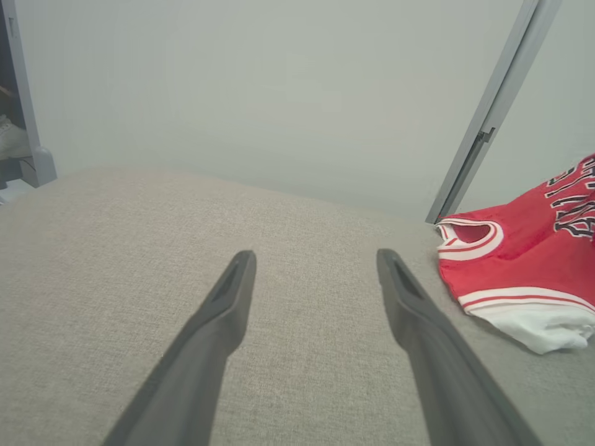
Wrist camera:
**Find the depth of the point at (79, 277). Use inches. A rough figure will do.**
10 inches

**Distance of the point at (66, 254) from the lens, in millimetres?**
272 millimetres

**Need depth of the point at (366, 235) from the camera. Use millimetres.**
385 millimetres

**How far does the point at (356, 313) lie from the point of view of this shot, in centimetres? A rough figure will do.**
26 centimetres

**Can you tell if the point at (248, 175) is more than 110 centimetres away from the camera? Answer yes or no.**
no

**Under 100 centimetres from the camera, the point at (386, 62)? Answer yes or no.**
yes

